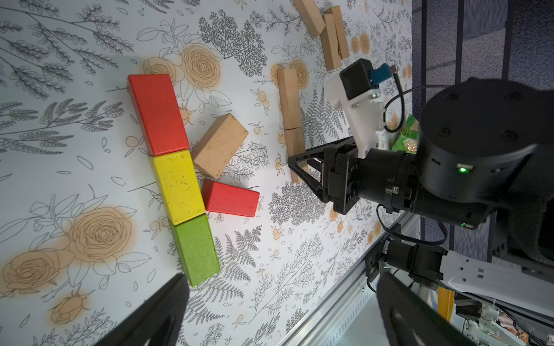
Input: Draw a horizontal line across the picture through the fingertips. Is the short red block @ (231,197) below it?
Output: No.
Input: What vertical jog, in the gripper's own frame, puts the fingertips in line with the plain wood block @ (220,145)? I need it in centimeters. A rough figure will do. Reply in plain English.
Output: Move 2 cm up.
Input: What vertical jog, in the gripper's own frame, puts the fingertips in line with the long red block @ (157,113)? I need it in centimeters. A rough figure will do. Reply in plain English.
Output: Move 6 cm up.
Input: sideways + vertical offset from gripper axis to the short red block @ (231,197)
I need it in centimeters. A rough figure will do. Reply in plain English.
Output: Shift 5 cm to the left and 3 cm down.
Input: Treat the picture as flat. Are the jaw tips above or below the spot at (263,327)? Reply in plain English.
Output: The jaw tips appear above the spot at (263,327) in the picture.
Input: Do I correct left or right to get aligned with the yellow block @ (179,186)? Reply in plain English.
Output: From what I can see, left.
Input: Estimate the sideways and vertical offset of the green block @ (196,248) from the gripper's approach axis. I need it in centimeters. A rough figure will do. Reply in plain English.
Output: The alignment correction needed for the green block @ (196,248) in the gripper's frame is 8 cm to the left and 6 cm down.
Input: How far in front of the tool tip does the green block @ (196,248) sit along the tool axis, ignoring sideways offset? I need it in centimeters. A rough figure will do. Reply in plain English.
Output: I'd say 7 cm.
